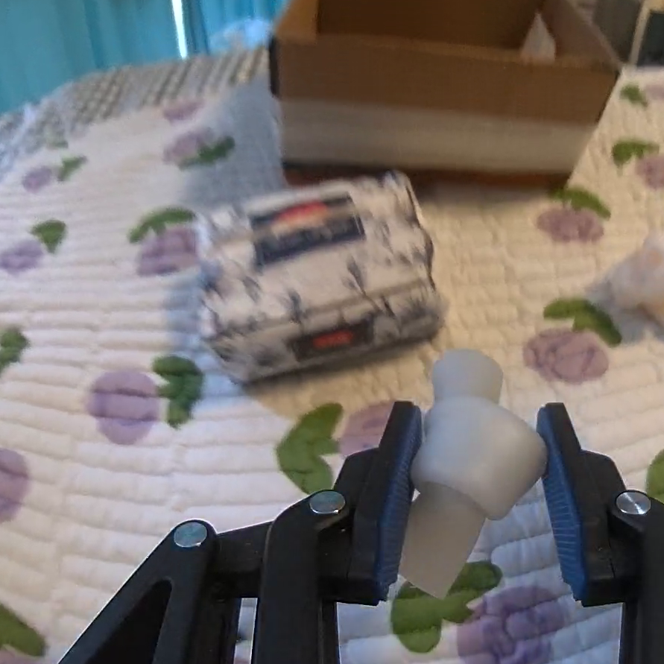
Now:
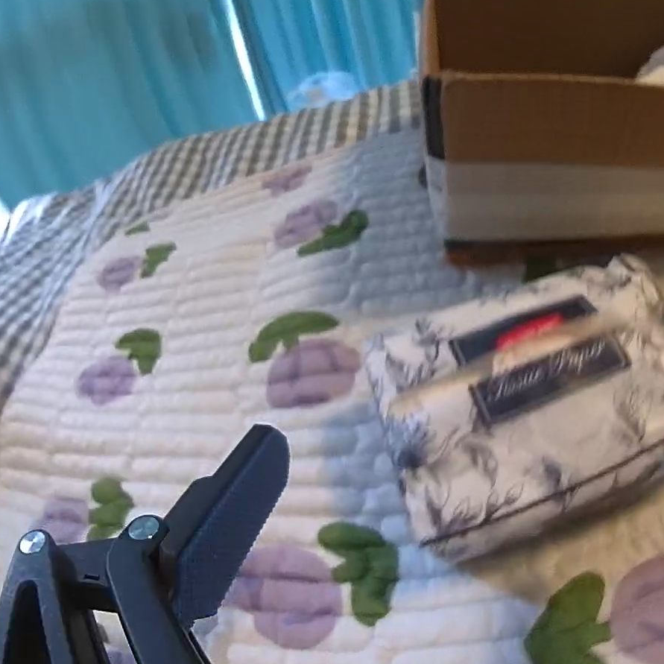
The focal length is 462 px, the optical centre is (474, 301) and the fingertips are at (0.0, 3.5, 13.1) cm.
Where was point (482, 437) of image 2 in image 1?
[255, 274]
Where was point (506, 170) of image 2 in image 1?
[323, 108]
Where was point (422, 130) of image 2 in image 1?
[268, 78]
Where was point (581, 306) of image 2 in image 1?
[345, 199]
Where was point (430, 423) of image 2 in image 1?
[225, 263]
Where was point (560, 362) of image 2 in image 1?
[316, 232]
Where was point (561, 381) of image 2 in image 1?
[314, 243]
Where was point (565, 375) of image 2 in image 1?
[318, 240]
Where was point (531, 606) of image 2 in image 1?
[286, 422]
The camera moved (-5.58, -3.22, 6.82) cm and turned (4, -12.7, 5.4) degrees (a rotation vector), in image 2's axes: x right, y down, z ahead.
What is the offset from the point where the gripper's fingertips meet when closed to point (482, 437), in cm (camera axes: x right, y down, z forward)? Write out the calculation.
Same point in image 1: (255, 274)
Lens distortion: significant, but it mostly cancels in the depth
Corrected for the turn = (255, 274) rotated by (-4, 12.7, -5.4) degrees = (370, 322)
Disparity in y = 322 - 437 = -115 px
Pixels from centre = 322 - 301 = 21 px
Depth = (focal length × move down - pixels from centre × move ahead) / disparity = (462 × (-3.22) - 21 × 6.82) / (-115) = (-1487.64 - 143.22) / (-115) = -1630.86 / (-115) = 14.2 cm
Right of the camera = (x - centre x) × depth / focal length = (482 - 474) × 14.2 / 462 = 0.2 cm
Down from the camera = (y - centre y) × depth / focal length = (437 - 301) × 14.2 / 462 = 4.2 cm
From the fingertips = (right, down, depth) - fingertips = (0.2, 4.2, 14.2) - (0.0, 3.5, 13.1) = (0.2, 0.7, 1.1) cm
Between the fingers? maybe
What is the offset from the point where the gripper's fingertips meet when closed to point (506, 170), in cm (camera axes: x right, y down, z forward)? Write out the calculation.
Same point in image 1: (323, 108)
Lens distortion: too large to triangulate
Estimated depth ≈ 19.8 cm
Right of the camera ≈ 1.4 cm
Down from the camera ≈ -5.8 cm
From the fingertips = (right, down, depth) - fingertips = (1.4, -5.8, 19.8) - (0.0, 3.5, 13.1) = (1.4, -9.3, 6.7) cm
Between the fingers? no
